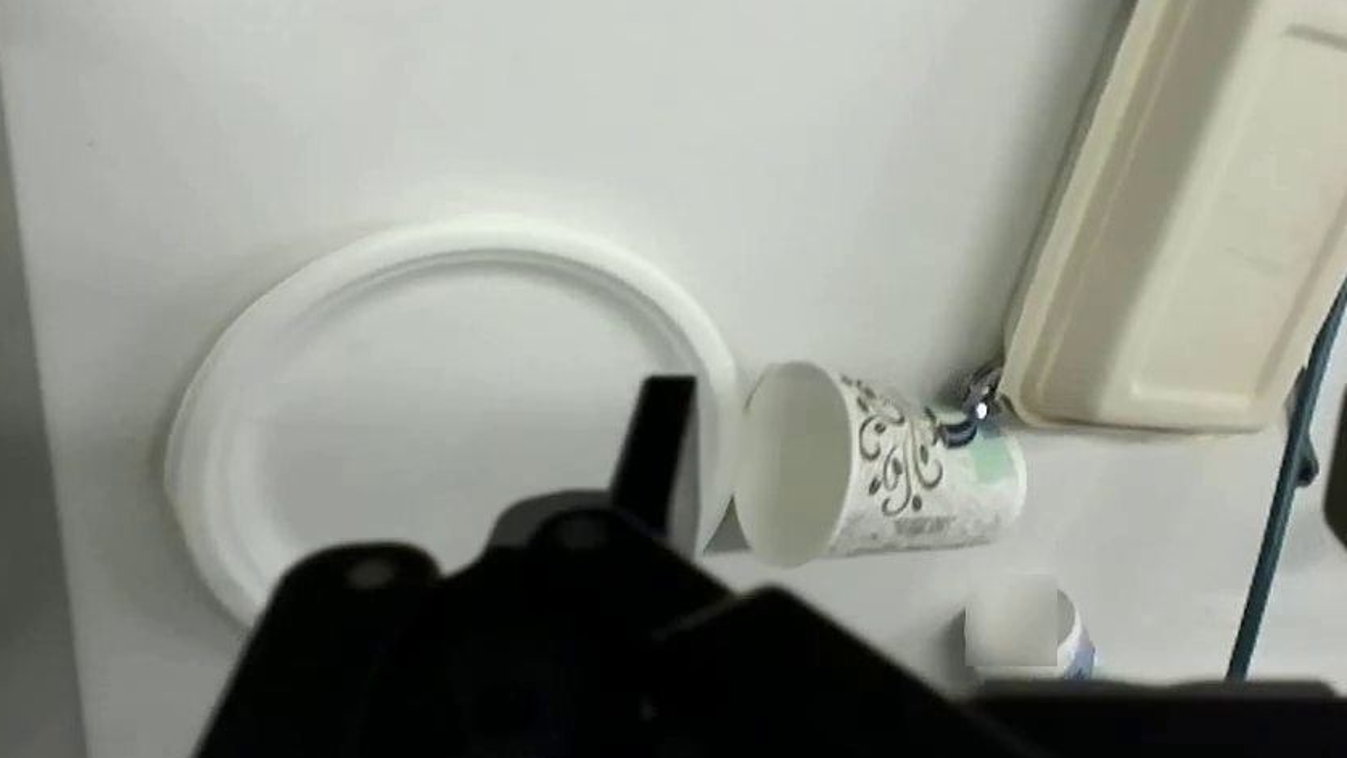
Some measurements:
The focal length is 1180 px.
the small tapered white paper cup grasp width:
0.07 m
the small tapered white paper cup actual length:
0.13 m
dist the smooth white counter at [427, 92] to the broad rimmed white plate at [412, 390]:
0.12 m
lens-to-beige rectangular molded container distance:
0.47 m
the broad rimmed white plate camera distance:
0.47 m
